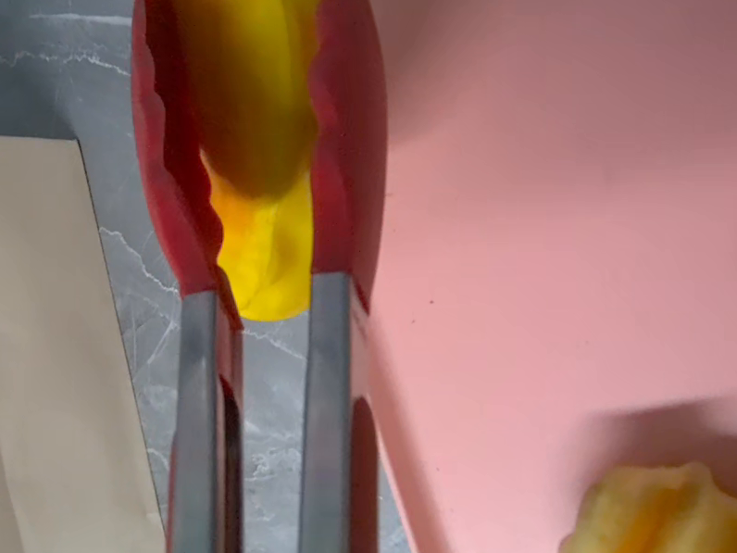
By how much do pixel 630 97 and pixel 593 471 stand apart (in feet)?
0.331

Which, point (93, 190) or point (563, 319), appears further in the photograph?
point (93, 190)

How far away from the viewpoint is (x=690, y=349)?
0.613ft

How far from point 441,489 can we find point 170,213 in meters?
0.155

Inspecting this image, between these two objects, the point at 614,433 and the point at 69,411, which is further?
the point at 69,411

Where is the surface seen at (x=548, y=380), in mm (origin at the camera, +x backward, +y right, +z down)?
(-204, 54, 31)

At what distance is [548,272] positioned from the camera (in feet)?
0.659

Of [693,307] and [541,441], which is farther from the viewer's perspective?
[541,441]

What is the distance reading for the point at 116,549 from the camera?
0.277 metres

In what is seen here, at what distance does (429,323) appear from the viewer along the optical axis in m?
0.220

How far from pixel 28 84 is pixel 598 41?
0.268 m

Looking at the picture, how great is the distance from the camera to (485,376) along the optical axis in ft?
0.698

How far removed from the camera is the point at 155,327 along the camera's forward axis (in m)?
0.288

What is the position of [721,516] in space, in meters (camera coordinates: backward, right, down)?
(-0.164, 0.084, 0.056)

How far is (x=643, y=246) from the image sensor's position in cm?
18.9

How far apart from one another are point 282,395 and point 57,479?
4.33 inches

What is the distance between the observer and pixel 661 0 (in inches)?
7.19
